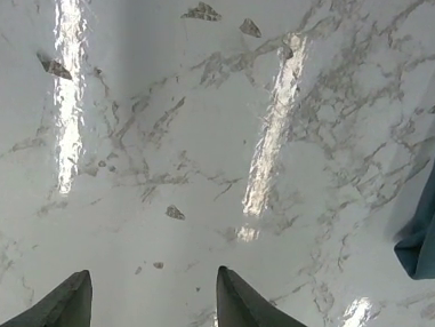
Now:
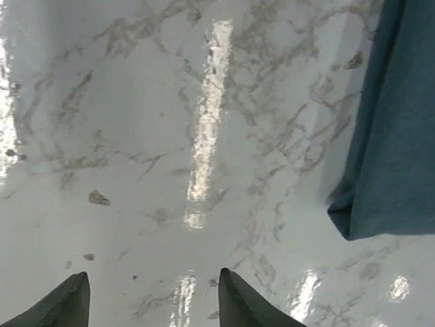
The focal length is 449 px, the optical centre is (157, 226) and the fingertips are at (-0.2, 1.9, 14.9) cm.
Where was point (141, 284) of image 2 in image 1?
[203, 296]
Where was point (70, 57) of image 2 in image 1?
[167, 84]
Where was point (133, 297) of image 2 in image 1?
[193, 308]
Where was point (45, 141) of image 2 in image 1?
[134, 156]
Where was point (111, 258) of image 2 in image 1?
[178, 269]
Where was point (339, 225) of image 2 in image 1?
[405, 263]
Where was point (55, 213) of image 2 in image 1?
[133, 221]
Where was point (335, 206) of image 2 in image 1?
[403, 244]
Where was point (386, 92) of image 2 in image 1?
out of view
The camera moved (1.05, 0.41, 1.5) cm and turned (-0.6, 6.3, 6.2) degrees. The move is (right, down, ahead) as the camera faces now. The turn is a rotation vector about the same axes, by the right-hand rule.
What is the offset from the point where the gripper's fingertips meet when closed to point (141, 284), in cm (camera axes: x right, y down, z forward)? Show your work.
Same point in image 1: (203, 296)
Lens distortion: small, but the parallax is too slight for a reliable depth
Depth ≈ 24.0 cm
Right of the camera = (x - centre x) × depth / focal length = (141 - 157) × 24.0 / 449 = -0.9 cm
Down from the camera = (y - centre y) × depth / focal length = (284 - 226) × 24.0 / 449 = 3.1 cm
From the fingertips = (right, down, depth) - fingertips = (-0.9, 3.1, 24.0) - (-0.2, 1.9, 14.9) = (-0.7, 1.2, 9.1) cm
Is that point where the fingertips would close? no
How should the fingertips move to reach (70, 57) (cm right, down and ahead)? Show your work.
Same point in image 1: (167, 84)
Lens distortion: small
Corrected for the turn = (167, 84) rotated by (0.6, -6.3, -6.2) degrees = (102, 80)
Shift in x = 102 - 70 = 32 px
Pixels from centre = 102 - 157 = -55 px
Depth = (focal length × move right - pixels from centre × move ahead) / shift = (449 × 1.05 - (-55) × 1.5) / 32 = (471.45 - (-82.5)) / 32 = 553.95 / 32 = 17.3 cm
Right of the camera = (x - centre x) × depth / focal length = (70 - 157) × 17.3 / 449 = -3.4 cm
Down from the camera = (y - centre y) × depth / focal length = (57 - 226) × 17.3 / 449 = -6.5 cm
From the fingertips = (right, down, depth) - fingertips = (-3.4, -6.5, 17.3) - (-0.2, 1.9, 14.9) = (-3.2, -8.4, 2.4) cm
Is that point where the fingertips would close? no
